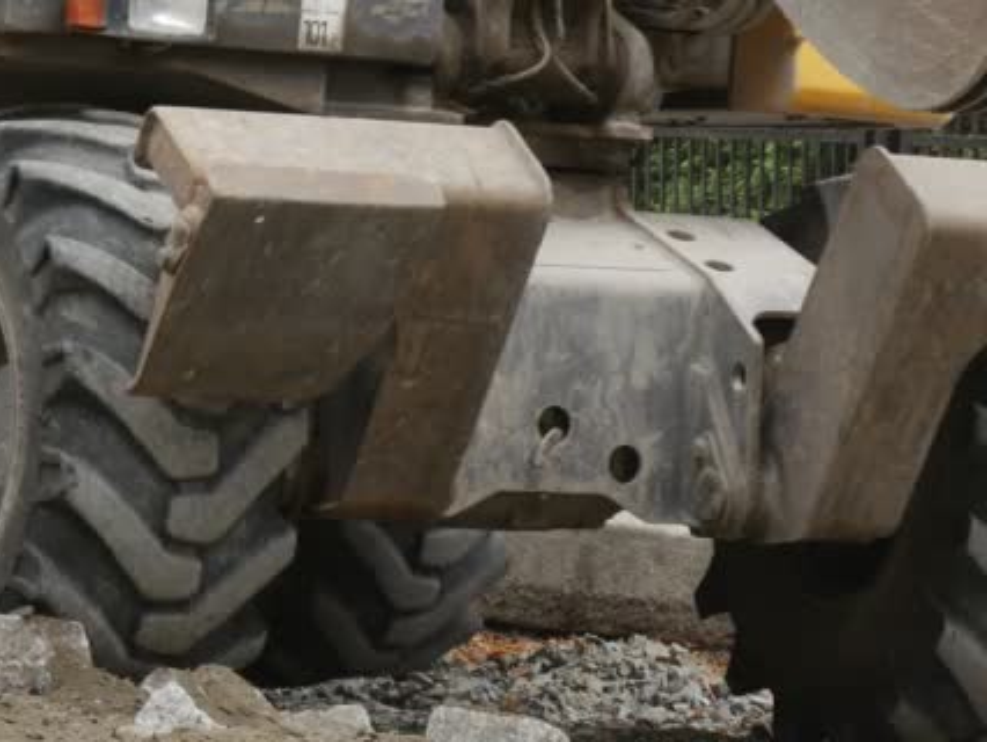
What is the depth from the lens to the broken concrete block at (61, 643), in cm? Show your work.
Edges: (30, 619), (93, 665)
Actual size across the line of sight ~ 16.7 cm
Size in pixels = sqrt((93 - 30)**2 + (665 - 619)**2) = 78 px
Focal length ~ 5960 px
Depth = focal length * actual size / size in pixels = 5960 * 16.7 / 78 = 1276.1 cm
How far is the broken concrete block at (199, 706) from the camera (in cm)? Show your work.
Edges: (124, 726), (272, 714)
Actual size across the line of sight ~ 30.7 cm
Size in pixels = sqrt((272 - 124)**2 + (726 - 714)**2) = 148 px
Depth = focal length * actual size / size in pixels = 5960 * 30.7 / 148 = 1236.3 cm
